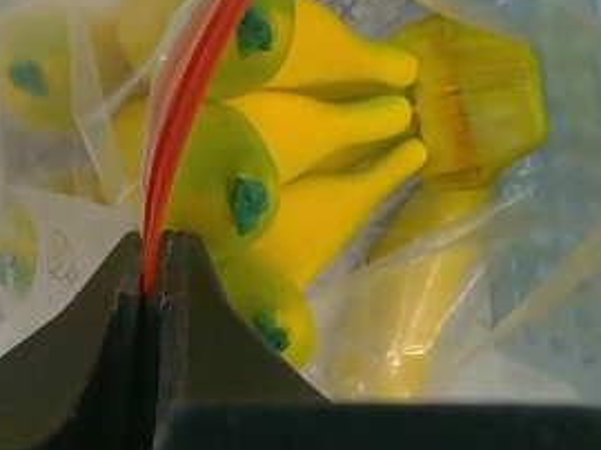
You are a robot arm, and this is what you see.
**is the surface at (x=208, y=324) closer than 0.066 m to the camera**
Nope.

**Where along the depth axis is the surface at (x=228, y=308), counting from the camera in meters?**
0.107 m.

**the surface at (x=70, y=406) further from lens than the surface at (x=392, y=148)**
Nope.

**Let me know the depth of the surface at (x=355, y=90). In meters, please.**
0.275 m.

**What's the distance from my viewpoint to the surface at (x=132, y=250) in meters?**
0.130 m.

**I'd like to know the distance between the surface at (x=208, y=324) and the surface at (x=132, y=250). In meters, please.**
0.034 m.

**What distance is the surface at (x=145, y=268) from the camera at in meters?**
0.123 m.

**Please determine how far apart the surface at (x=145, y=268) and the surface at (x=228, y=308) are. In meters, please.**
0.022 m.

